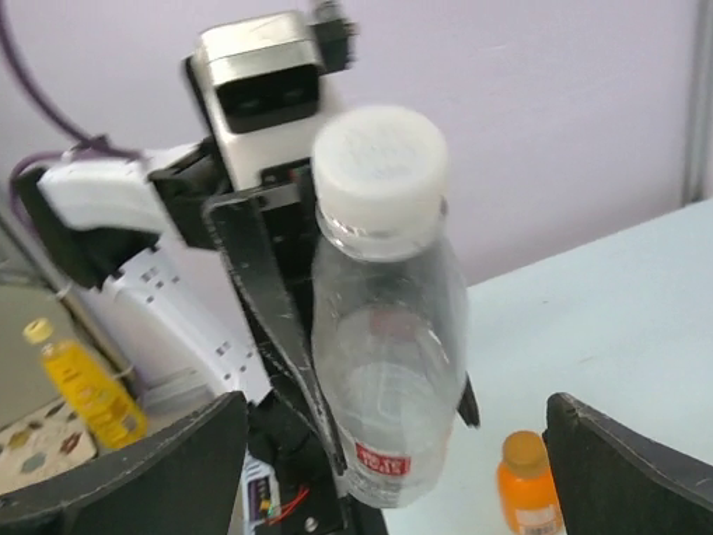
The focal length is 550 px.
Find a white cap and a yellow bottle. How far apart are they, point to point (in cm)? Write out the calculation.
White cap: at (380, 151), depth: about 14.7 cm
Yellow bottle: at (81, 378), depth: about 74.9 cm
Offset across the image: about 44.5 cm
Depth offset = 74.9 - 14.7 = 60.2 cm
Straight-line distance = sqrt(offset across the image^2 + depth offset^2) = sqrt(44.5^2 + 60.2^2) = 74.9 cm
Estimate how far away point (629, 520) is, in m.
0.09
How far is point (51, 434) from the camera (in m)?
0.88
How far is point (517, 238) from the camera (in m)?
0.95
